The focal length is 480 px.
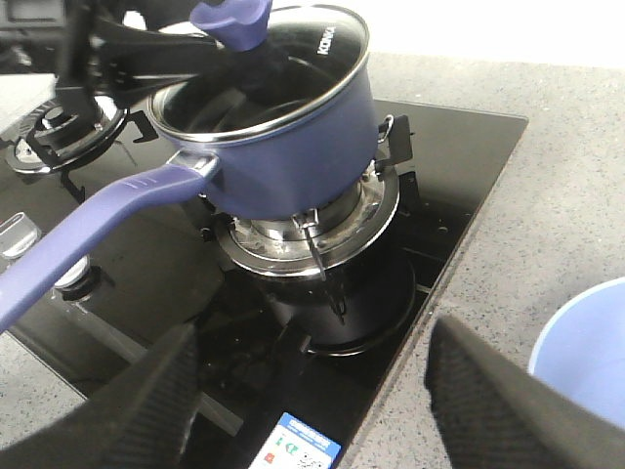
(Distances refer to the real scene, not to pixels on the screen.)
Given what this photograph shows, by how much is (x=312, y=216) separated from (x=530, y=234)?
0.17 m

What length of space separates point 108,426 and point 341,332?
29.2 cm

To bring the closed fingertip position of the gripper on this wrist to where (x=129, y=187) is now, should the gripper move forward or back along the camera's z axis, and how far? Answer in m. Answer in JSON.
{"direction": "forward", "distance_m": 0.149}

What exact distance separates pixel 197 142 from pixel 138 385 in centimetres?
23.7

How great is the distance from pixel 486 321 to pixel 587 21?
333 millimetres

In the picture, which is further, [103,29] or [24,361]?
[24,361]

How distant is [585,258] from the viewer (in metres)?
0.35

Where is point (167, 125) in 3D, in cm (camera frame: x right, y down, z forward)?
(-9.8, -6.5, 31.7)

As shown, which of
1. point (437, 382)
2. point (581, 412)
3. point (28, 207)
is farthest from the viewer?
point (28, 207)

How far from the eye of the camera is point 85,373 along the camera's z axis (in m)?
0.39

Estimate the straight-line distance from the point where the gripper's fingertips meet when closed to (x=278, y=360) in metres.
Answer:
0.25

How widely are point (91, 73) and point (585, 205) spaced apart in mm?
361

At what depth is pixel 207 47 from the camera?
302mm

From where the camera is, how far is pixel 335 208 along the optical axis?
398mm

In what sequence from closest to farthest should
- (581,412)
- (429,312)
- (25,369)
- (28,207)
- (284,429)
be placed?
1. (581,412)
2. (284,429)
3. (429,312)
4. (25,369)
5. (28,207)

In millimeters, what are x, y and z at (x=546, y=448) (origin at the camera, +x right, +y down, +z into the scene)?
(30, 30, 64)

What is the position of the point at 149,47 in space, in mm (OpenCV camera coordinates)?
(-96, -102, 277)

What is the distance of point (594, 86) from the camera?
1.551 feet

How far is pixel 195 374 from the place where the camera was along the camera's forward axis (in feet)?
0.36

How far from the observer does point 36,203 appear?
1.932ft

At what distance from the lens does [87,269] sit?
0.47 metres

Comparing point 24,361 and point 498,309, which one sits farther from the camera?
point 24,361

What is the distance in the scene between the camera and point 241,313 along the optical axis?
0.39 metres

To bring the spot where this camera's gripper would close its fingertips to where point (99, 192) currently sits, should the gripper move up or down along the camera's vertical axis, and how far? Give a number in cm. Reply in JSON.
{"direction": "up", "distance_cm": 4.8}

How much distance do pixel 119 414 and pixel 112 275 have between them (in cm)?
42.2

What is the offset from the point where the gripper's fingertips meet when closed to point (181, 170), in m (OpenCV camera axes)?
(-0.086, -0.066, 0.183)
